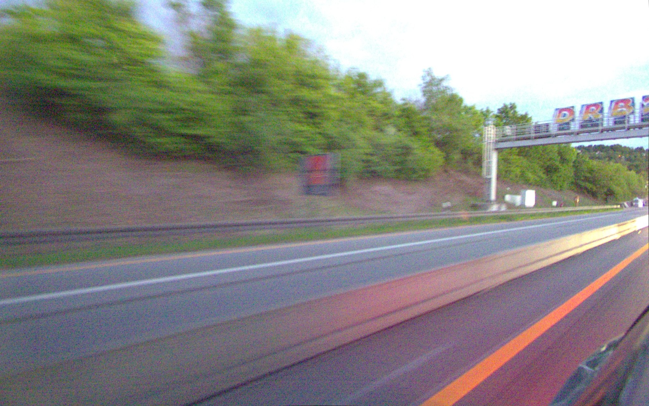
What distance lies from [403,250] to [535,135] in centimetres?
2557

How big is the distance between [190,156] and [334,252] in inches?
471

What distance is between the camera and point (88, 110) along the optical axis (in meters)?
16.5

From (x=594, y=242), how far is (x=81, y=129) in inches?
836

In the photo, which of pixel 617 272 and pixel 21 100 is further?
pixel 21 100

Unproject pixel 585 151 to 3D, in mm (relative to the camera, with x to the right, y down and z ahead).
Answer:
(54391, -9403, 68715)

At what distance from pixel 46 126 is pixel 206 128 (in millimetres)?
6973

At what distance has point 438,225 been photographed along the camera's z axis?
17.9 metres

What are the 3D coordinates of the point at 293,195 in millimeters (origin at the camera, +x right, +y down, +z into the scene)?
(-1495, -191, 19185)

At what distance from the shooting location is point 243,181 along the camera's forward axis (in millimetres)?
18246

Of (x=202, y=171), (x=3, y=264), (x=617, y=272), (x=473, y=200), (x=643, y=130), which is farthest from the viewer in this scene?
(x=473, y=200)

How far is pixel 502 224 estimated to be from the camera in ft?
64.7

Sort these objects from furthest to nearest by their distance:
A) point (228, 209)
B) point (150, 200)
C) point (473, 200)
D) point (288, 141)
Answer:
point (473, 200) → point (288, 141) → point (228, 209) → point (150, 200)

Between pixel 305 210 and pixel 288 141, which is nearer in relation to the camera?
pixel 305 210

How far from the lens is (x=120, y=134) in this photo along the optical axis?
16.7 metres

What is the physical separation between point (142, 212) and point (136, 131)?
4883mm

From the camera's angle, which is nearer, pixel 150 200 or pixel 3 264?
pixel 3 264

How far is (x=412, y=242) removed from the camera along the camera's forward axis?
1153cm

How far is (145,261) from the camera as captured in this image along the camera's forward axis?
806 cm

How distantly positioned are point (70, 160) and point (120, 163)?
1.82 metres

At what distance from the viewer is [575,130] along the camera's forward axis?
26.5m

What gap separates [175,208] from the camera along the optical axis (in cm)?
1410

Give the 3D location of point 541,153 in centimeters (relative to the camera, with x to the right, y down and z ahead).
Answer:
(3714, -729, 5623)
